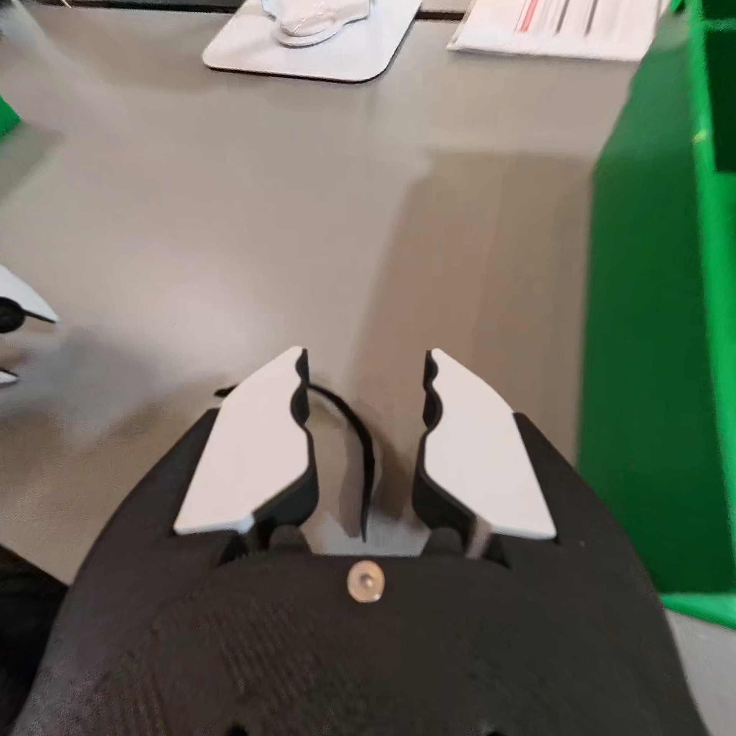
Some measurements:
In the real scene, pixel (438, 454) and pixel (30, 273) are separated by 0.387 m, point to point.
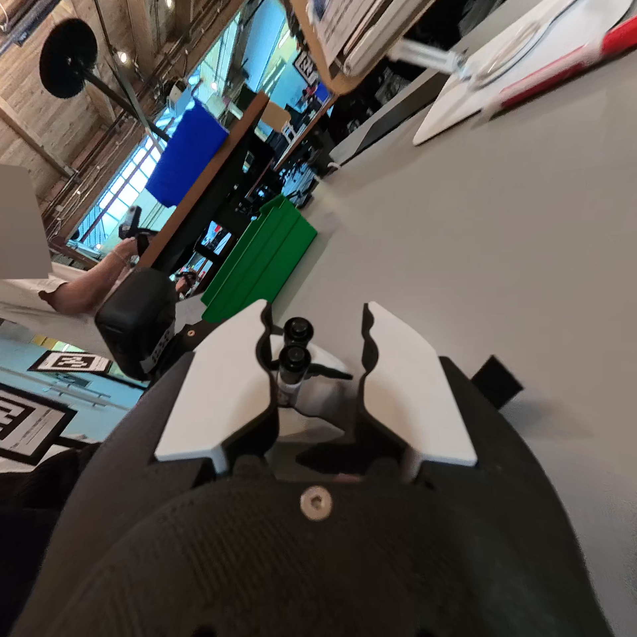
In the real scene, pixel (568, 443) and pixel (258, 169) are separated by 1.154 m, point to point.
